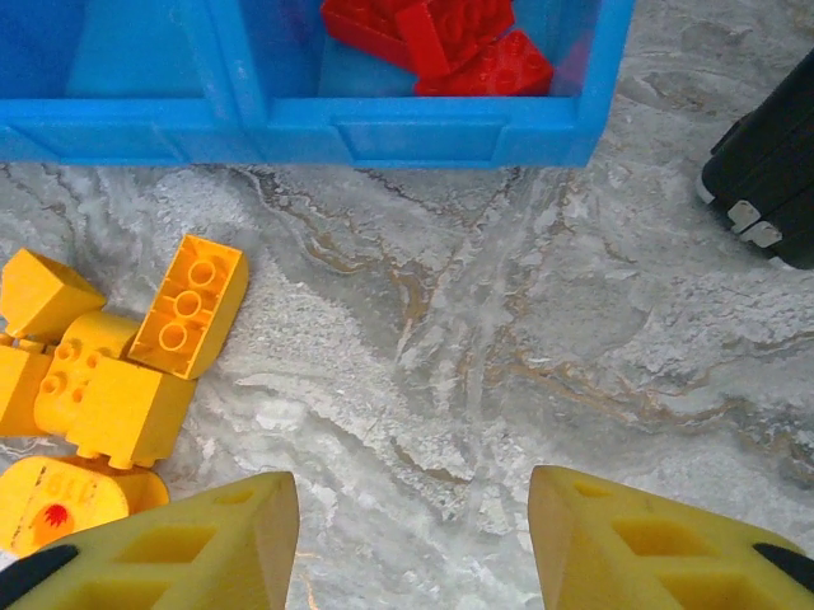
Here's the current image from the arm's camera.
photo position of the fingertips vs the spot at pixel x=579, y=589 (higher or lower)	higher
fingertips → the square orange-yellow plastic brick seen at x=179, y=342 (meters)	0.179
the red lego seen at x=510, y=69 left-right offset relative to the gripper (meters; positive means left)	-0.050
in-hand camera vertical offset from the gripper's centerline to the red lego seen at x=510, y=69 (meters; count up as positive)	+0.074
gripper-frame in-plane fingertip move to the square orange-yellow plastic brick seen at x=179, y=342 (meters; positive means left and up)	+0.109, -0.044
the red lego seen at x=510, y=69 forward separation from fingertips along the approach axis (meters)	0.199
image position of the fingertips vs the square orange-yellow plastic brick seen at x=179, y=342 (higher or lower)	lower
